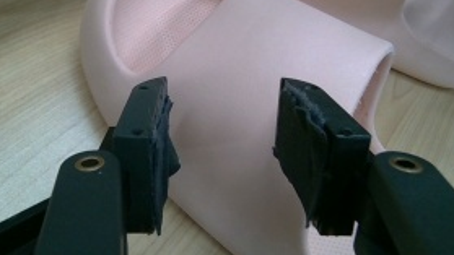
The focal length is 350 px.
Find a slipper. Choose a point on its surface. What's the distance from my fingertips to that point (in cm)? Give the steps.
Where the fingertips would meet: at (220, 108), depth ≈ 11.2 cm
Slipper: at (142, 41), depth ≈ 17.7 cm
Ahead = object depth − fingertip depth = 17.7 − 11.2 = 6.5 cm
Right of the fingertips ≈ -3.3 cm
Down from the fingertips ≈ -3.3 cm
Straight-line distance = √(ahead² + right² + down²) = √(6.5² + (-3.3)² + (-3.3)²) = 8.0 cm
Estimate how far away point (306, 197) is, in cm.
8.5
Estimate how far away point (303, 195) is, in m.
0.087
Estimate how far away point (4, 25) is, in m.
0.182
